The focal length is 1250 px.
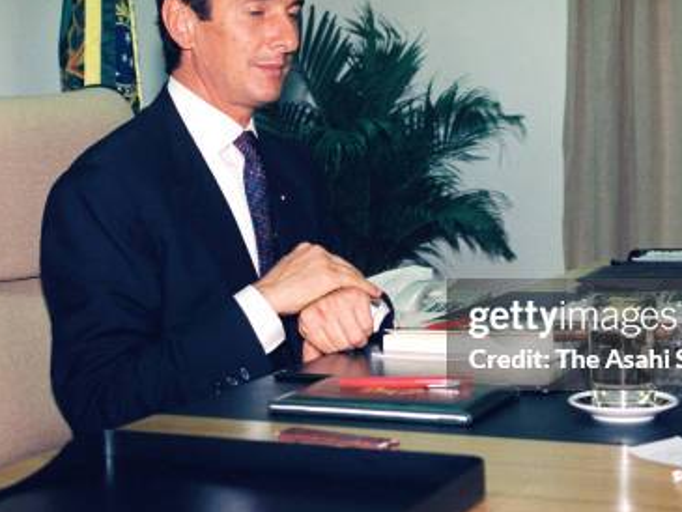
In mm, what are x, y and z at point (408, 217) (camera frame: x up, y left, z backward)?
(130, -228, -4228)

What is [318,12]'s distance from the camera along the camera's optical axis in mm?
5243

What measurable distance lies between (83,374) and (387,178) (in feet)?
8.65

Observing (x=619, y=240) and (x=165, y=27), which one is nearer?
(x=165, y=27)

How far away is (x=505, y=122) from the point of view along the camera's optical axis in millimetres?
4947

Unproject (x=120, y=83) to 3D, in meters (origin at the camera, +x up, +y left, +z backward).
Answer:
(0.45, 0.58, -3.27)

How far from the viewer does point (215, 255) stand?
1.89 m

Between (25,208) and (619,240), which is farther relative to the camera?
(619,240)

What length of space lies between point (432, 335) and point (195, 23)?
0.76 meters

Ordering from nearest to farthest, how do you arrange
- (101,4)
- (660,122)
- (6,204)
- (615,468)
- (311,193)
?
(615,468), (6,204), (311,193), (101,4), (660,122)

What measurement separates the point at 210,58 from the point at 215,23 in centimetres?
6

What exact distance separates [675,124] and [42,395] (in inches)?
133

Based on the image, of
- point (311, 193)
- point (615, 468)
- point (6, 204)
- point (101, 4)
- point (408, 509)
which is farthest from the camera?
point (101, 4)

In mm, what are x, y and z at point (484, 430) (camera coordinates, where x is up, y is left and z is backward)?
(-178, -147, -1283)

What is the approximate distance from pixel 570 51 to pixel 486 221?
91 cm

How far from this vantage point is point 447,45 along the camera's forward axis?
197 inches

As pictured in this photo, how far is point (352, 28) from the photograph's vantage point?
5020 mm

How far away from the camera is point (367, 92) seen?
4232 mm

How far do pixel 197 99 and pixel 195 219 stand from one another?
276 mm

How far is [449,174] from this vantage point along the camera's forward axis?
16.2 ft

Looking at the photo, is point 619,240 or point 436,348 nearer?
point 436,348

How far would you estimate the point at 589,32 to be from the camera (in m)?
4.72

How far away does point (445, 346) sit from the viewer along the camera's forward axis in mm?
1627
